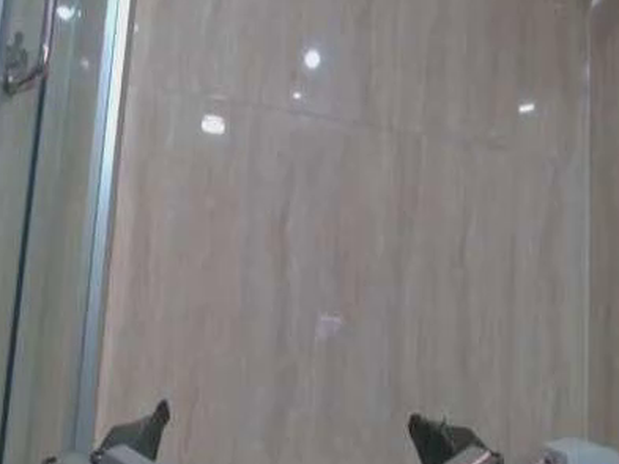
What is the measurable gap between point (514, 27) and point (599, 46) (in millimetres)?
224

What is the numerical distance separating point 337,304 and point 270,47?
427mm

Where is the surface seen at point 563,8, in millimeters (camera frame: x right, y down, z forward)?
(572, -380, 1230)

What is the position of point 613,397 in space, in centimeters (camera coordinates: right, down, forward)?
(63.8, 26.4, 111.3)

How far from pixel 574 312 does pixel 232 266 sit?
771mm

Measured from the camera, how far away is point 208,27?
3.461 feet

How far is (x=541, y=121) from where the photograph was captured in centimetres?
119.8

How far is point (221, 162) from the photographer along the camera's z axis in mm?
1069

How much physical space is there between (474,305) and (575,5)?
57.4 cm

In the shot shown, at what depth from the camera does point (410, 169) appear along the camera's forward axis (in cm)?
112.9

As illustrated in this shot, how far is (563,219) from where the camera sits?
1210mm

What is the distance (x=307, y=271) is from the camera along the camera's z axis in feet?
3.543

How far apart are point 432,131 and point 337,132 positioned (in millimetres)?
211

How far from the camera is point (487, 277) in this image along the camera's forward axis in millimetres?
1166

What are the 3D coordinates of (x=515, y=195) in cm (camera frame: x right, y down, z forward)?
(45.8, -5.9, 119.1)

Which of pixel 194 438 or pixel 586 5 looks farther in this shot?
pixel 586 5

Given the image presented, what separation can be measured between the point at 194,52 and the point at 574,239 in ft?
2.943

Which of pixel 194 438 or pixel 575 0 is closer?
pixel 194 438

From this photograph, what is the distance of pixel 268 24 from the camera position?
1.082 metres

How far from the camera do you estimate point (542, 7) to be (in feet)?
4.001
